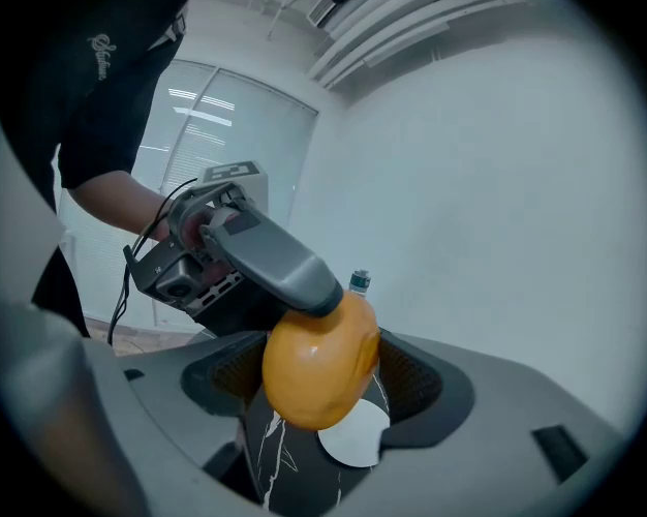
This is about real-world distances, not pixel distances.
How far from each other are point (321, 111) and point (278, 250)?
1979 mm

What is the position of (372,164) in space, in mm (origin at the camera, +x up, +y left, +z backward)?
(674, -352, -996)

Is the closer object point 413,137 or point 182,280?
point 182,280

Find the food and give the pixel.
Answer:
(320, 359)

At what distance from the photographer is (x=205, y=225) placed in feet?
0.31

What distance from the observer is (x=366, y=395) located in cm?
30.0

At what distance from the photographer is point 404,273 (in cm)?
73.9

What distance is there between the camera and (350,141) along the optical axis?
48.35 inches

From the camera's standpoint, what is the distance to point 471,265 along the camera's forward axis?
1.619 ft

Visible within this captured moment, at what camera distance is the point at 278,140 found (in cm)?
119.1

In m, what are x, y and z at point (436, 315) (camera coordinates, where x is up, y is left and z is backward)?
(-0.255, -0.498, -0.578)

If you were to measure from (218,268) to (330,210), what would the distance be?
1.25 metres

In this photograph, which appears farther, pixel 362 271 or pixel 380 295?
pixel 380 295

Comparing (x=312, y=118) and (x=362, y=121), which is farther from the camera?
(x=312, y=118)

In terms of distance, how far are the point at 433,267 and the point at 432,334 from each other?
304 mm

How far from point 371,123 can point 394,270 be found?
1.23m

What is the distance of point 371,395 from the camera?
30.1 centimetres

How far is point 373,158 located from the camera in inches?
39.11
